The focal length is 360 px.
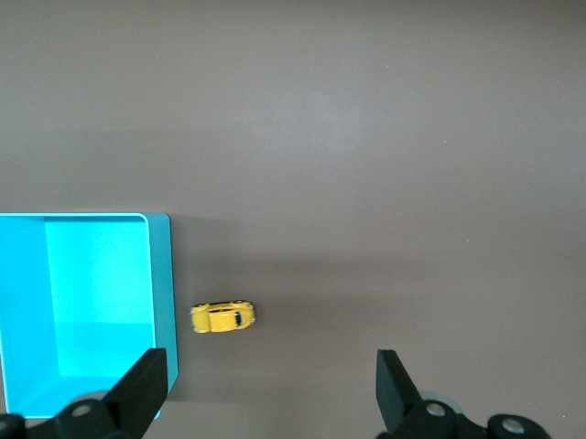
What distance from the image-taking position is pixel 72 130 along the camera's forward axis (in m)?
0.585

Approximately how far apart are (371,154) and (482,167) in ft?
0.596

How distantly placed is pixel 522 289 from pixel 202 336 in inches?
22.00

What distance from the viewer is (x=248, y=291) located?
2.021 feet

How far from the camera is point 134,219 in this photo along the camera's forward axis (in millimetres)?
599

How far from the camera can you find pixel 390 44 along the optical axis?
547 mm

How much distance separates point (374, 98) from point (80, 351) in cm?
67.6

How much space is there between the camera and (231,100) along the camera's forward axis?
568mm

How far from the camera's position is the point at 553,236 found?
582 millimetres

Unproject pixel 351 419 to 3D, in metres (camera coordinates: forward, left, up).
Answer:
(0.645, -0.101, -0.359)

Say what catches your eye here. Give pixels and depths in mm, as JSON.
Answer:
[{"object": "teal bin", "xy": [160, 302], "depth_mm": 555}, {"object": "yellow beetle car", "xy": [222, 316], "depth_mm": 561}, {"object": "table", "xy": [366, 137], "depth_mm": 569}]

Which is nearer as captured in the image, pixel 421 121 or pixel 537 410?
pixel 421 121

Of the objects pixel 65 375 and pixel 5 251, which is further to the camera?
pixel 65 375

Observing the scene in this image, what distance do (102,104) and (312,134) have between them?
1.144 feet

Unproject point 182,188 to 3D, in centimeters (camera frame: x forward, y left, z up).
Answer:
(59.3, 18.9, 5.8)

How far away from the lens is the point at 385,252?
23.48 inches

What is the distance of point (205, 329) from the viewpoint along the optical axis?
570mm
